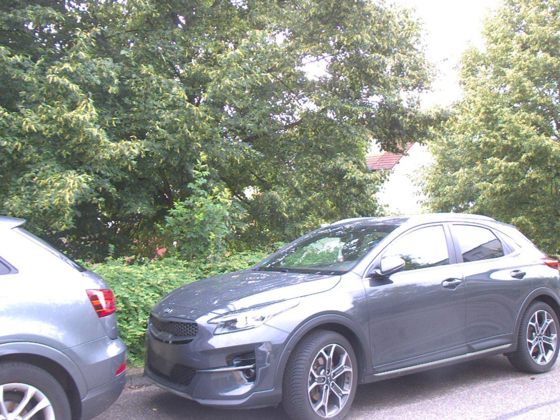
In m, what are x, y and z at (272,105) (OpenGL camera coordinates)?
(-0.12, 1.60, -9.66)

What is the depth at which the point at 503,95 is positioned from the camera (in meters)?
17.7

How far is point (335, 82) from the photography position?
1006cm

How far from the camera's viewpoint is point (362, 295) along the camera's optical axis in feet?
14.8

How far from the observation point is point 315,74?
394 inches

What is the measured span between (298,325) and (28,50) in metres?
6.25

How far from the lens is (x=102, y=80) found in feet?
25.2

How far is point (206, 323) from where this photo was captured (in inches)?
165

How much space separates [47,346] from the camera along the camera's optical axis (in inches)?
130

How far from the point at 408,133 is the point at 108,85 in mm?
5441

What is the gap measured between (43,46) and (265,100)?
3434mm

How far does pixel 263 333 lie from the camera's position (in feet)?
13.4

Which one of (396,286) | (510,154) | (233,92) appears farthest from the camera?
(510,154)

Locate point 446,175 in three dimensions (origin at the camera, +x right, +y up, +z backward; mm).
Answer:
(5790, 1163, -20958)

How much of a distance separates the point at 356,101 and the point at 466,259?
571 cm

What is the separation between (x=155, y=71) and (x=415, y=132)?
5.06 meters

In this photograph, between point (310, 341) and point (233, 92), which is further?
point (233, 92)

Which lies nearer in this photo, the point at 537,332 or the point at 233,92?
the point at 537,332

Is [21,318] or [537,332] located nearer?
[21,318]

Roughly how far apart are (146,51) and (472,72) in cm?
1227

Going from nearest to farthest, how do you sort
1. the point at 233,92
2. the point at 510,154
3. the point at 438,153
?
the point at 233,92
the point at 510,154
the point at 438,153

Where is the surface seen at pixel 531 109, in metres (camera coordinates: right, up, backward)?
(6.99, 2.67, -16.70)

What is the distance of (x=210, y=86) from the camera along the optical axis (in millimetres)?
9034
